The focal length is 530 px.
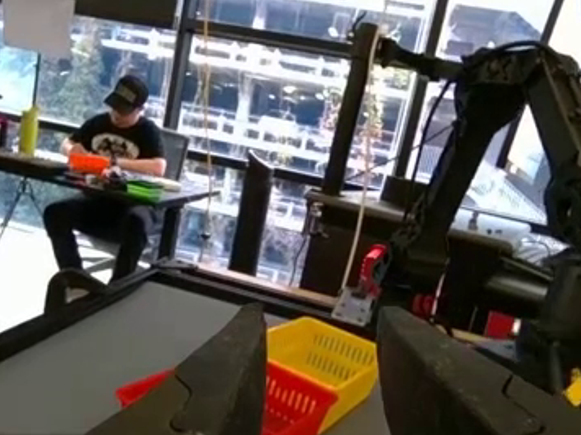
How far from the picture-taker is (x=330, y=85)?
9.823 ft

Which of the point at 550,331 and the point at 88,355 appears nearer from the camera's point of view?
the point at 550,331

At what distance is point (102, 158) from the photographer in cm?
233.6

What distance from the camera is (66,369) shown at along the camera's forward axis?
494mm

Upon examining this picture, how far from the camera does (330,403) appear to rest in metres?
0.436

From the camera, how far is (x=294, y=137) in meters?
3.042

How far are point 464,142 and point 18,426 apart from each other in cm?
56.1

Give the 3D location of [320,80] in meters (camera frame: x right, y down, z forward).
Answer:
(0.161, -0.761, 2.998)

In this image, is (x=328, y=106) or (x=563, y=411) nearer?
(x=563, y=411)

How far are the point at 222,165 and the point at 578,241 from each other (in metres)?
2.712

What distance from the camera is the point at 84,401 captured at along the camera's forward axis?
449 mm

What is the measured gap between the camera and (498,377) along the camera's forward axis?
73 mm

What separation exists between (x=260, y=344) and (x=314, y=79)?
302.4 cm

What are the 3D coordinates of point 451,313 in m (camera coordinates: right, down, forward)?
(0.329, 0.199, 1.102)

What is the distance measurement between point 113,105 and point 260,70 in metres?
0.876

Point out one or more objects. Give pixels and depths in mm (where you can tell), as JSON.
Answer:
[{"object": "person", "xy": [124, 134], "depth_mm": 2649}, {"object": "windows", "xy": [270, 92]}]

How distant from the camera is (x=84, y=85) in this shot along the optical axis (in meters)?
3.131

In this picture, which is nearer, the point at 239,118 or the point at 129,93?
the point at 129,93
